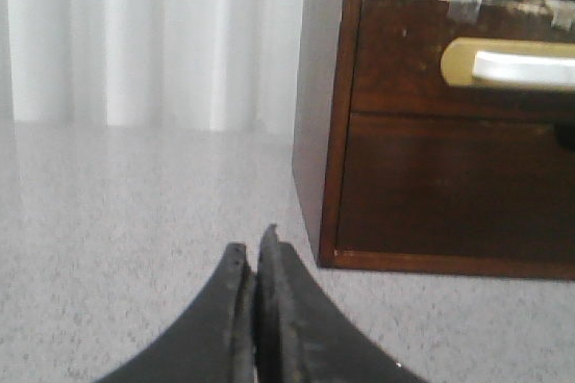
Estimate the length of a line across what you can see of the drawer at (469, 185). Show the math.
Physical span ≈ 10.1 cm
Edges: (464, 258), (475, 121)
Span in the image = sqrt((475 - 464)^2 + (258 - 121)^2) = 137 px
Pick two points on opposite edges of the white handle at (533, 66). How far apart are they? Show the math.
Physical span ≈ 1.6 cm
Edges: (532, 84), (534, 56)
Span in the image = sqrt((534 - 532)^2 + (84 - 56)^2) = 28 px
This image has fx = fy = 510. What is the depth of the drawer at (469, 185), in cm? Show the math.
Distance = focal length * physical span / span in the image = 510 * 10.1 / 137 = 37.6 cm
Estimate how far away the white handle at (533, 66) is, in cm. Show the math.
Distance = focal length * physical span / span in the image = 510 * 1.6 / 28 = 29.1 cm
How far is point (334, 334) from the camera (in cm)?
7.9
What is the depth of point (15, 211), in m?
0.452
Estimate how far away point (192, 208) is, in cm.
47.9
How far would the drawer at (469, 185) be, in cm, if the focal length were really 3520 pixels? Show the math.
Distance = focal length * physical span / span in the image = 3520 * 10.1 / 137 = 259.5 cm
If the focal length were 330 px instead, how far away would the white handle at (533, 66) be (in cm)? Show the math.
Distance = focal length * physical span / span in the image = 330 * 1.6 / 28 = 18.9 cm
